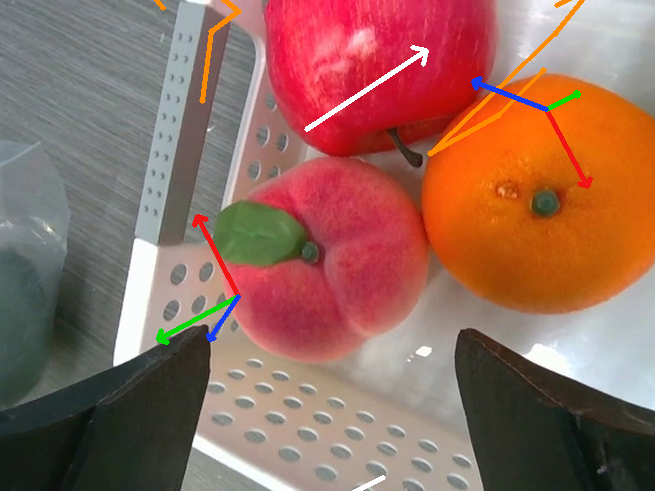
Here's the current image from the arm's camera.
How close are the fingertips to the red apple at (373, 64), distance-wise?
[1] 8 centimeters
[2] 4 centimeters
[1] 8 centimeters
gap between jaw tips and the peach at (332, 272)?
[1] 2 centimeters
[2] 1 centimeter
[1] 2 centimeters
